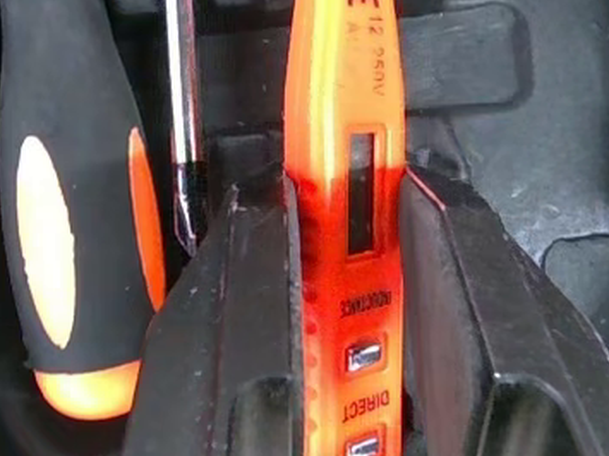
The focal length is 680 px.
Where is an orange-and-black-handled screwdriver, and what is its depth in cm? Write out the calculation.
Pixel: (67, 239)
Opposite edges: (0, 86), (124, 70)
Size in pixels = √((124 - 0)² + (86 - 70)²) = 125 px
Actual size ≈ 1.9 cm
Distance from the camera = focal length × actual size / size in pixels = 680 × 1.9 / 125 = 10.3 cm
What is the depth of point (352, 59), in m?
0.093
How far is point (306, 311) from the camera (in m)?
0.094
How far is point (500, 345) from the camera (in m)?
0.063
